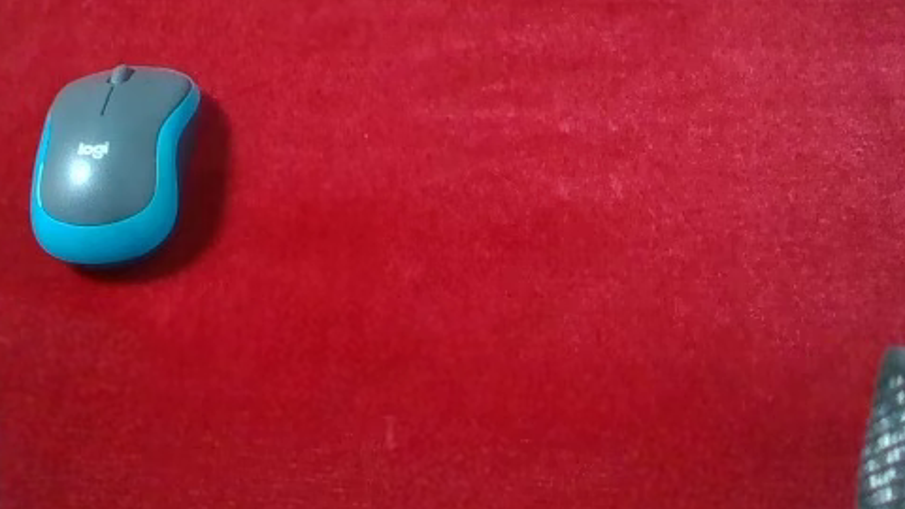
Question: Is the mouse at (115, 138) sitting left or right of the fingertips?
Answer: left

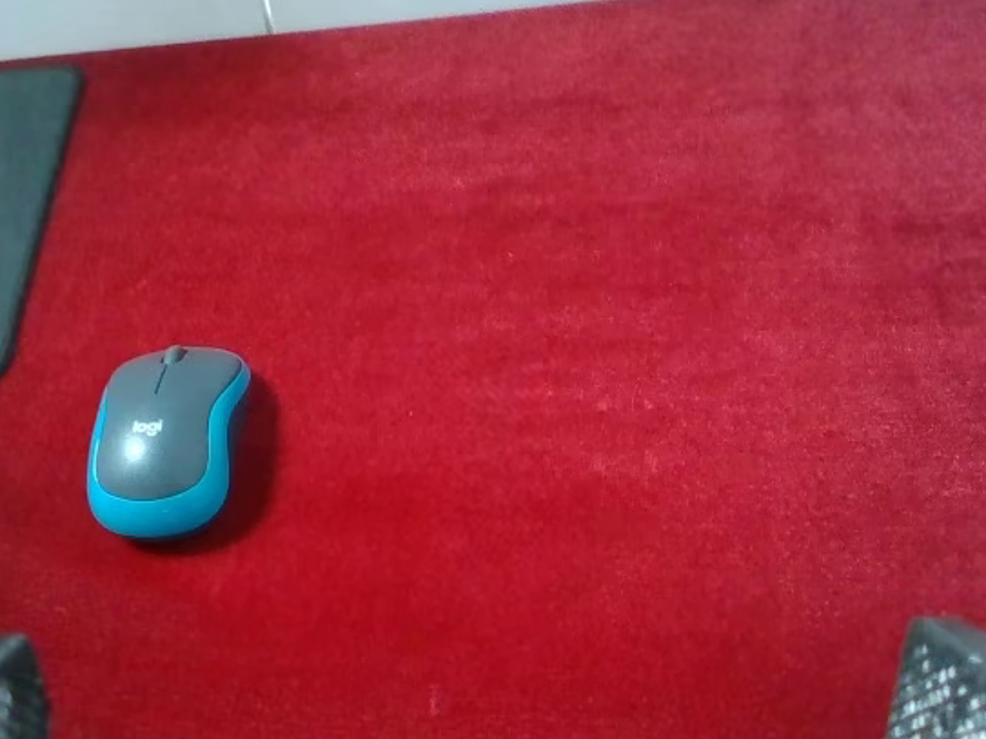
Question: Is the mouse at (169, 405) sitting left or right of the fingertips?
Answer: left

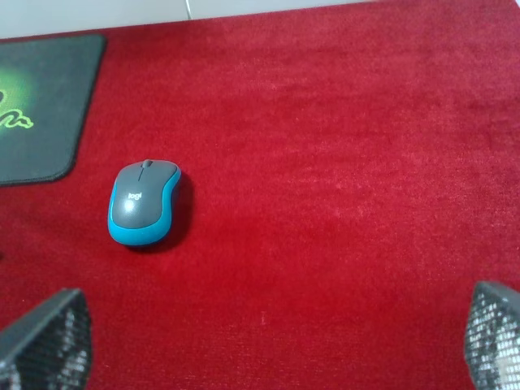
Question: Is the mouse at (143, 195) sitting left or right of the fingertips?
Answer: left

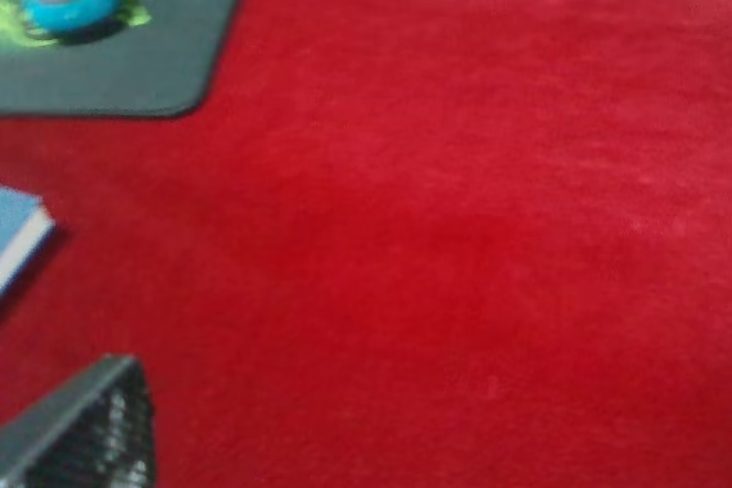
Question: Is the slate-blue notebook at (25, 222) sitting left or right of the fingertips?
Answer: left

